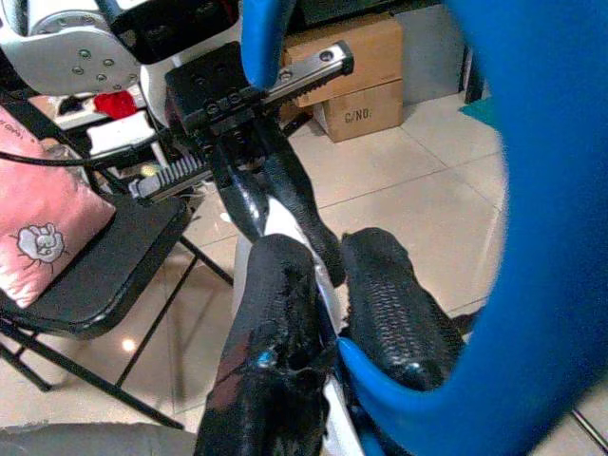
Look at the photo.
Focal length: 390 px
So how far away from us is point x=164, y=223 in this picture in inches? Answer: around 34.2 inches
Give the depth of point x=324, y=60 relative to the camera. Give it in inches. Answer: around 6.9 inches
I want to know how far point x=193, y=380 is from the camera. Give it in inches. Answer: around 39.9 inches
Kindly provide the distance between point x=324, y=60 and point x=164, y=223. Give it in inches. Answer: around 30.3 inches
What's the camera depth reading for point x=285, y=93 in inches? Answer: around 6.9 inches
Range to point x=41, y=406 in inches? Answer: around 41.2 inches
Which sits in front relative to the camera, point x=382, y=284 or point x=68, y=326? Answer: point x=382, y=284
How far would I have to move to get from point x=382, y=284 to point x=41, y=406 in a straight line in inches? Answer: around 51.9 inches
